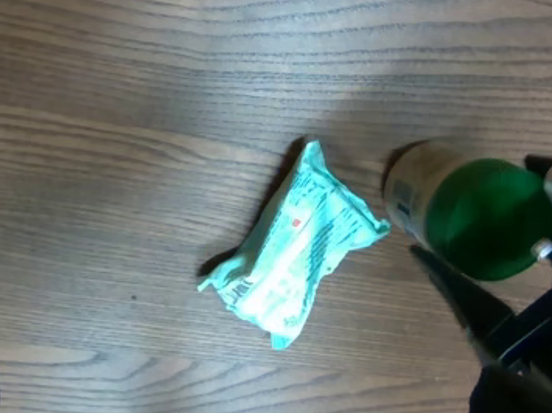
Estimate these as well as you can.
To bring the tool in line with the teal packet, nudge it right.
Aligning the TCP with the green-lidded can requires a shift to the right.
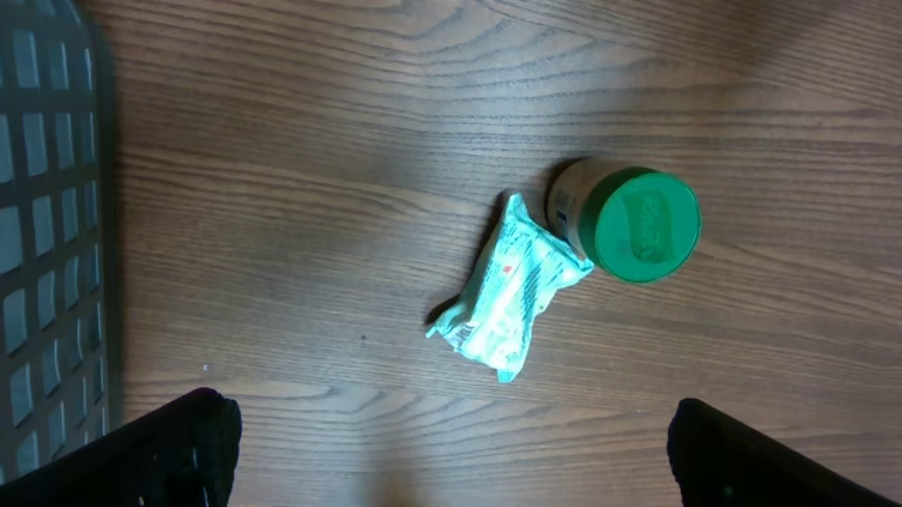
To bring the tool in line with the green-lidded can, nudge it right.
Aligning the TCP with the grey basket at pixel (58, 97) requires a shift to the left.
